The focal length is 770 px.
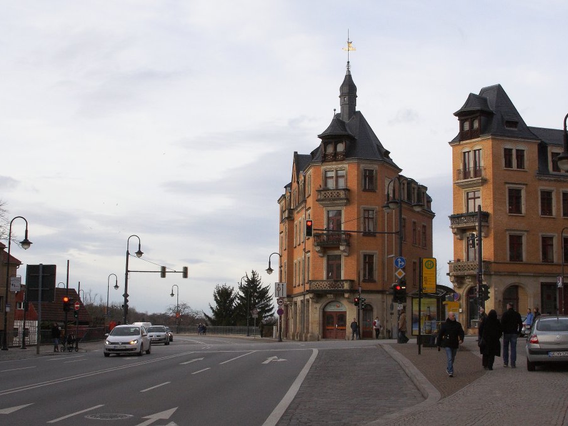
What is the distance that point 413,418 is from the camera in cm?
1246

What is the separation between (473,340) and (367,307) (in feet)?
81.2

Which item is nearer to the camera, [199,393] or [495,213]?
[199,393]

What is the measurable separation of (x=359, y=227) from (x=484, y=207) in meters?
11.1

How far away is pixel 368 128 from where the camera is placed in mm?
73007

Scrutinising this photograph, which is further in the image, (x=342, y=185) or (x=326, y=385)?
(x=342, y=185)

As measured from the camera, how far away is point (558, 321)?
2045cm

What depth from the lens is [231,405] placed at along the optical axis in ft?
48.9

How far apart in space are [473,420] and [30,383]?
39.7ft

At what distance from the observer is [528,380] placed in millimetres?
18083

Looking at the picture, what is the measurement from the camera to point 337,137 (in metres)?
69.2

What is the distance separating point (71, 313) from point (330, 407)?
6866 cm

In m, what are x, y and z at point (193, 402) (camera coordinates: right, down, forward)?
(-1.81, 3.78, 15.44)

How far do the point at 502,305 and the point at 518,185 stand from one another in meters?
9.76

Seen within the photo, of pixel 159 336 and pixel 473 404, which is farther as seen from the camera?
pixel 159 336

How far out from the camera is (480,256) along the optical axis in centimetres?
4467

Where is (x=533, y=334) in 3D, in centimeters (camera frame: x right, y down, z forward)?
(657, 320, 2024)

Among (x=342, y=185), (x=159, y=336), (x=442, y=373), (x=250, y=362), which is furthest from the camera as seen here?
(x=342, y=185)

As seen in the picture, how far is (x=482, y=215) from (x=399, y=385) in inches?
1702

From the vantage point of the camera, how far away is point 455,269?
61.9m

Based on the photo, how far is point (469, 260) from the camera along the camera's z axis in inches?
2436

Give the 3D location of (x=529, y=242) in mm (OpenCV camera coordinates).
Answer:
(19924, 2357, 62349)

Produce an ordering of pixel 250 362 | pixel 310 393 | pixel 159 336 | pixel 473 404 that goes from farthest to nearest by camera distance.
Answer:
pixel 159 336 > pixel 250 362 > pixel 310 393 > pixel 473 404
